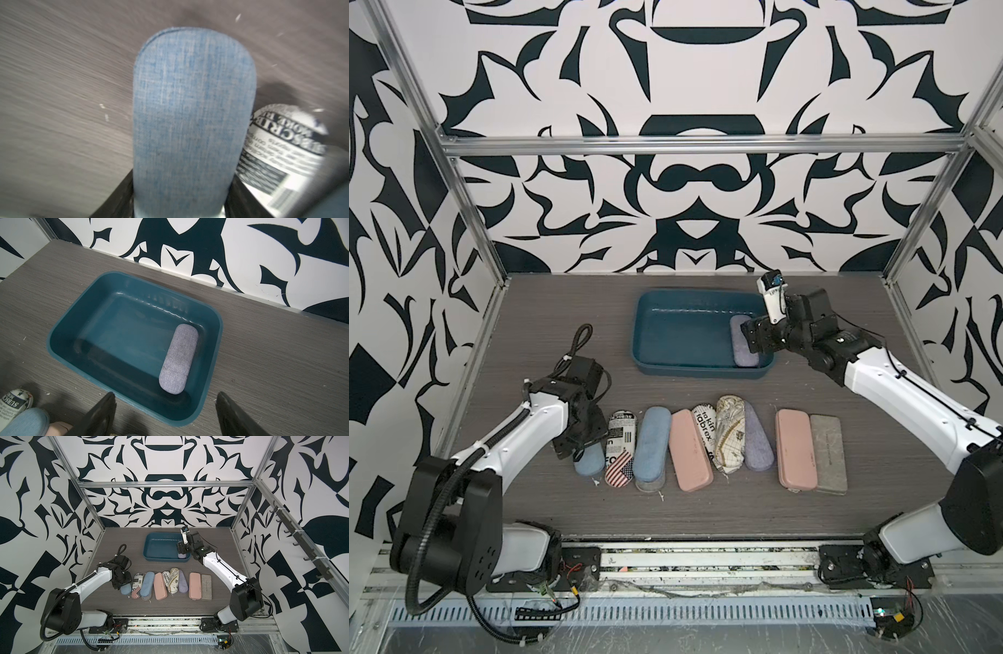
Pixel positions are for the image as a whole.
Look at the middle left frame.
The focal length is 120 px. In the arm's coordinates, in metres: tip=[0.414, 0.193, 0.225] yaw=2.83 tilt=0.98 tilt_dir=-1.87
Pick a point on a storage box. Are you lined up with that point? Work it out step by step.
Storage box: pixel (132, 341)
Going straight down, the gripper lands at: (170, 400)
Offset right in the image: about -0.102 m
Offset up in the image: about 0.129 m
Image right, in the arm's axes = (cos(yaw), sin(yaw)) = (cos(2.83), sin(2.83)) = (-0.952, 0.307)
Image up, in the arm's axes = (-sin(yaw), cos(yaw)) = (-0.307, -0.952)
Move = offset right * image right + offset up * image up = -0.102 * (-0.952, 0.307) + 0.129 * (-0.307, -0.952) = (0.058, -0.154) m
Target = tip + move = (0.414, 0.193) + (0.058, -0.154) = (0.472, 0.039) m
Distance to move = sqrt(0.058^2 + (-0.154)^2) = 0.165 m
Lined up (within 0.02 m)? 0.165 >= 0.02, so no
